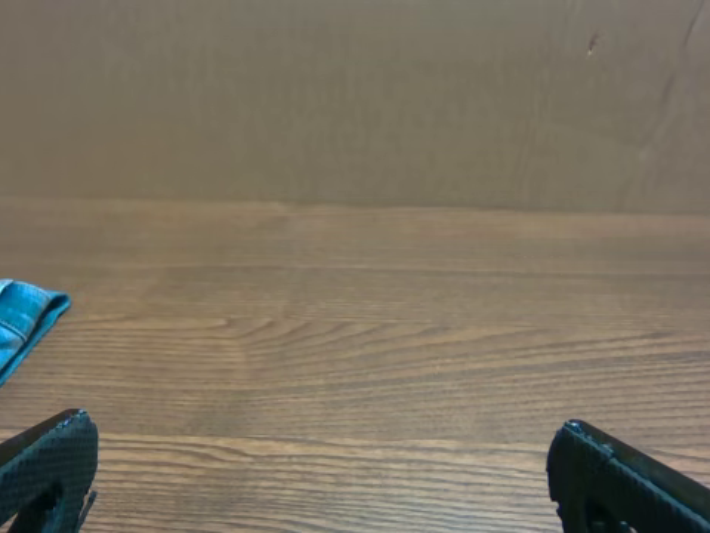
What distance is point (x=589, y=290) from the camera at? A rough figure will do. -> Point (x=589, y=290) sits about 47 cm away.
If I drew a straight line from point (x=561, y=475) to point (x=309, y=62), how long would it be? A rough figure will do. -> Just about 52 cm.
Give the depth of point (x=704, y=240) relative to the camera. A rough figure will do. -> That's 58 cm.
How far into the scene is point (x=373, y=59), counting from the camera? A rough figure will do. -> It's roughly 53 cm from the lens.
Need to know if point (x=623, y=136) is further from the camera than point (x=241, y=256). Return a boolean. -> True
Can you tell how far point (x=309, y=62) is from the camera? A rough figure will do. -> I'd say 53 cm.
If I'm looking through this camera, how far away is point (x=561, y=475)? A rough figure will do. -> Roughly 9 cm from the viewpoint.
